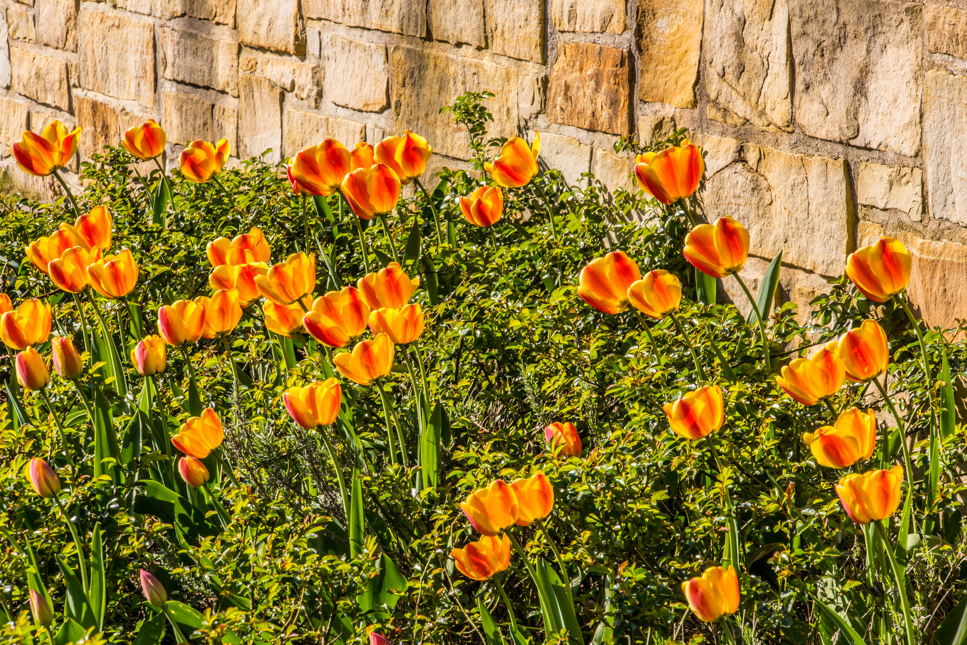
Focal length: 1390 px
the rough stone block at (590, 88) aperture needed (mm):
113
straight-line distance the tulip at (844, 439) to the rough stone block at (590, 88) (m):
0.78
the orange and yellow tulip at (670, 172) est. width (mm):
73
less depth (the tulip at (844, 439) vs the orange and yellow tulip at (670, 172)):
tulip
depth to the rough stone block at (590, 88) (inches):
72
